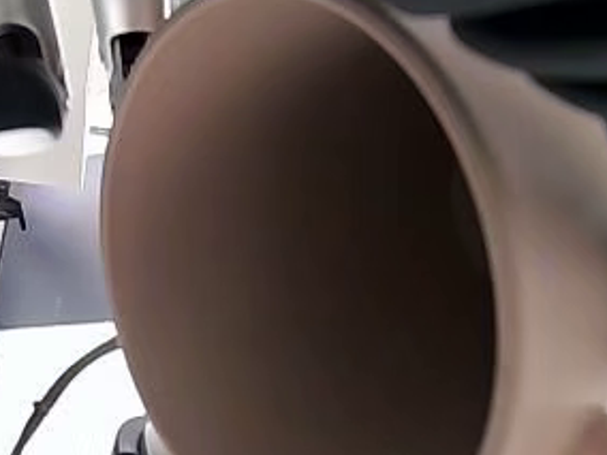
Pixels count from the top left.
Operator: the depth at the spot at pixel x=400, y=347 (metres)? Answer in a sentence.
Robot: Seen from the camera, the spot at pixel x=400, y=347 lies at a depth of 0.144 metres.
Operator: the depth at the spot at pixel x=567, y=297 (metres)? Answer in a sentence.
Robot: Seen from the camera, the spot at pixel x=567, y=297 lies at a depth of 0.076 metres.
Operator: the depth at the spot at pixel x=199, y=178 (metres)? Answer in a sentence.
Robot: Seen from the camera, the spot at pixel x=199, y=178 lies at a depth of 0.126 metres.
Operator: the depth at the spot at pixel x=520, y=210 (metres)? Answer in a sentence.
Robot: Seen from the camera, the spot at pixel x=520, y=210 lies at a depth of 0.068 metres.
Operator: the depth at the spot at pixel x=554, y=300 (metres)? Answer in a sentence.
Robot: Seen from the camera, the spot at pixel x=554, y=300 lies at a depth of 0.075 metres.
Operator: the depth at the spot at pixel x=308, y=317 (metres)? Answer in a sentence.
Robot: Seen from the camera, the spot at pixel x=308, y=317 lies at a depth of 0.142 metres.
